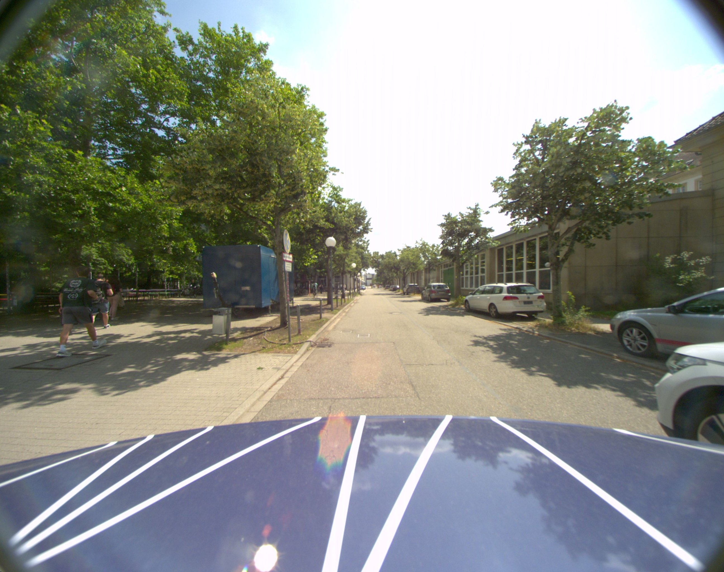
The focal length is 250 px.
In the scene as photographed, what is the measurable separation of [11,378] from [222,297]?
20.4 feet

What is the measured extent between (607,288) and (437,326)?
814cm

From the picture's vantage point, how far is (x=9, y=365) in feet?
16.7

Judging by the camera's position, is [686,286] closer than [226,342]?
No

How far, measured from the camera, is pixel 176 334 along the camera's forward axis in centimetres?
791

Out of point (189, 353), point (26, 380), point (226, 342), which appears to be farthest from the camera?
point (226, 342)

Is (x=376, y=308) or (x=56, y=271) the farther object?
(x=56, y=271)

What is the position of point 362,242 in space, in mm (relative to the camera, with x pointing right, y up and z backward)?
(-109, 8074, -43816)

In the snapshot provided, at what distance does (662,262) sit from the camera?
956 centimetres

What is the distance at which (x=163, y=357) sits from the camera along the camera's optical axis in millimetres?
5744

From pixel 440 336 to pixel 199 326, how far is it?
8468 mm

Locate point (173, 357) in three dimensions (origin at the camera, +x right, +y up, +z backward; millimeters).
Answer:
(-4325, -1566, -5798)

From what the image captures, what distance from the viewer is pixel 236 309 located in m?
10.5

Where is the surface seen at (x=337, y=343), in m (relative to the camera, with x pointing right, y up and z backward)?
(-0.77, -1.59, -7.48)

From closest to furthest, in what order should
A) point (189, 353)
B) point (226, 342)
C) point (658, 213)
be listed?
1. point (189, 353)
2. point (226, 342)
3. point (658, 213)

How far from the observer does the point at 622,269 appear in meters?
11.2

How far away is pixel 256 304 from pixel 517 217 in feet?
33.0

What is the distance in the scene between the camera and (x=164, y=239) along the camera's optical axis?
9.24 meters

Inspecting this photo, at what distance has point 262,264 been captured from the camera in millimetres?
10626

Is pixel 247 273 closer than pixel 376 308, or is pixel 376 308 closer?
pixel 247 273

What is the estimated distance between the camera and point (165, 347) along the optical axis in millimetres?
6515

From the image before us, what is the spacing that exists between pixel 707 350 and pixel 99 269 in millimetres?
31437

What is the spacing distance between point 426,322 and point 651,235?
1068 centimetres
